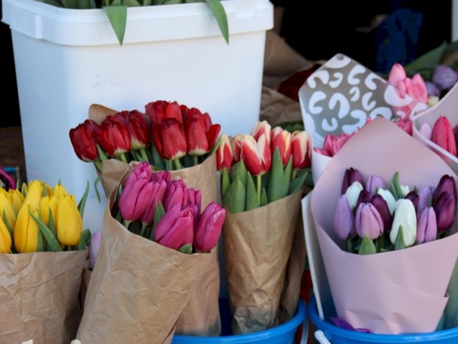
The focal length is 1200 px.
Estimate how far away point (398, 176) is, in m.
1.722
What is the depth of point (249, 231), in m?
1.712
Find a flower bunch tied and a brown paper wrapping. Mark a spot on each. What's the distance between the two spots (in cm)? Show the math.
Flower bunch tied: pixel (392, 212), depth ≈ 166.9 cm
Brown paper wrapping: pixel (209, 282), depth ≈ 170.9 cm
Gap in the image plane ≈ 27.5 cm
Depth gap = 170.9 - 166.9 = 4.0 cm
Straight-line distance = √(gap in the image plane² + depth gap²) = √(27.5² + 4.0²) = 27.8 cm
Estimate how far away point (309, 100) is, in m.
1.997
